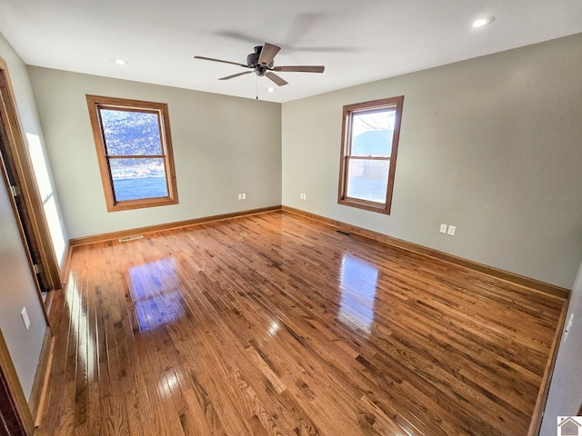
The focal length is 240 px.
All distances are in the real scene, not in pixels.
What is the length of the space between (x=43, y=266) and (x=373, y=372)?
311 centimetres

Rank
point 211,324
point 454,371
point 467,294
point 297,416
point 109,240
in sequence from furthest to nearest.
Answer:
point 109,240 > point 467,294 > point 211,324 > point 454,371 > point 297,416

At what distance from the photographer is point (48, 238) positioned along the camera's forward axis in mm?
2373

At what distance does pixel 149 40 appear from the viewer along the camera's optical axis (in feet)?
7.55

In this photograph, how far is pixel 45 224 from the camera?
7.68 ft

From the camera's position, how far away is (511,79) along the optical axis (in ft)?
8.02

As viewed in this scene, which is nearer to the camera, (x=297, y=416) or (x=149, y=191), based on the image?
(x=297, y=416)

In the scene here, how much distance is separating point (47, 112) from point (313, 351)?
430 centimetres

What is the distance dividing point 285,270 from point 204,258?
3.69 ft

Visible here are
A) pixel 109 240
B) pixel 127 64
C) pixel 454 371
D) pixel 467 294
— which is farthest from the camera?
pixel 109 240

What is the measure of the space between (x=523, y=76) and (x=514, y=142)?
618mm

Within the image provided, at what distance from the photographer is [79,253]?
3.35 metres

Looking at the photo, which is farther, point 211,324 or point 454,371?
point 211,324

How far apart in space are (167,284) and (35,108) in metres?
2.76

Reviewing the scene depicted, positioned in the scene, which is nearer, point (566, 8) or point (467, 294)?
point (566, 8)

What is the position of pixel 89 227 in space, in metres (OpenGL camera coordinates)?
(-3.05, -0.14, -3.67)

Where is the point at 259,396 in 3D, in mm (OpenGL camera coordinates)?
(-185, -1052, -1424)

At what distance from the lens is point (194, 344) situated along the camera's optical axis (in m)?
1.80

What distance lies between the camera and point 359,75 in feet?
11.0

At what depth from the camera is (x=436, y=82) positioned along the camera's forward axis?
2973mm

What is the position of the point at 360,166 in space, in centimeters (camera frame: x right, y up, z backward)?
(119, 88, -413)

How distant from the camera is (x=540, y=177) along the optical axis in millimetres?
2402

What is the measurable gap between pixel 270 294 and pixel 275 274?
0.41 meters
